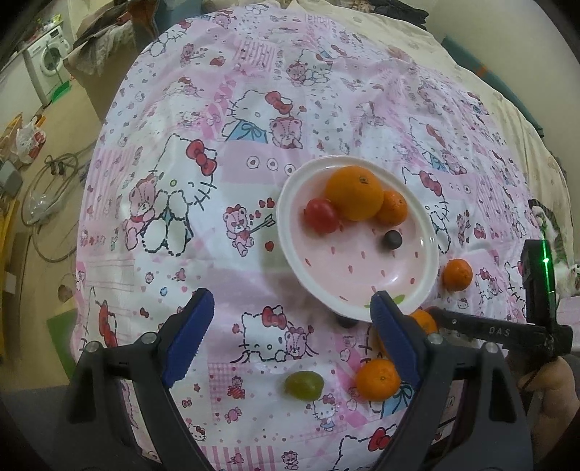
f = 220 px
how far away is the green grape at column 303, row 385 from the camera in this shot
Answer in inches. about 5.9 inches
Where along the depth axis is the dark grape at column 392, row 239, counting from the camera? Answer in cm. about 23.5 centimeters
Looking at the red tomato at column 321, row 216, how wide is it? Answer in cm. about 3.4 centimeters
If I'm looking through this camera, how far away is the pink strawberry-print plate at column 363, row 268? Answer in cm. about 22.8 centimeters
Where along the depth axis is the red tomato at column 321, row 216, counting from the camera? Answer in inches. about 8.6 inches
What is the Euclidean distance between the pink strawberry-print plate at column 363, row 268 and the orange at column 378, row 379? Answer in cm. about 11.7 centimeters
